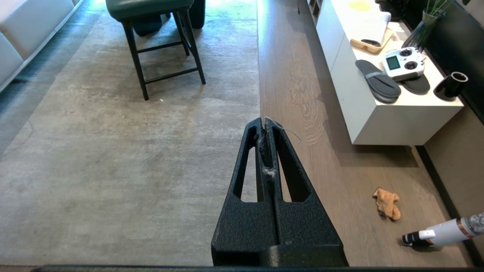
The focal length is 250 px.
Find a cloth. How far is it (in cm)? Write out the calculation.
Position in the image: (387, 198)
Edges: (382, 215), (393, 193)
Size in pixels = sqrt((393 - 382)^2 + (215 - 193)^2) = 25 px
Actual size: about 12.0 cm
Distance from the camera = focal length * actual size / size in pixels = 250 * 12.0 / 25 = 120.0 cm
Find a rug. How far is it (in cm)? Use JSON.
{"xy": [132, 151], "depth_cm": 138.4}
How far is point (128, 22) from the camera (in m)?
1.247
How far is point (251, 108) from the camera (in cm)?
157.6
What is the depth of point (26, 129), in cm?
147.8
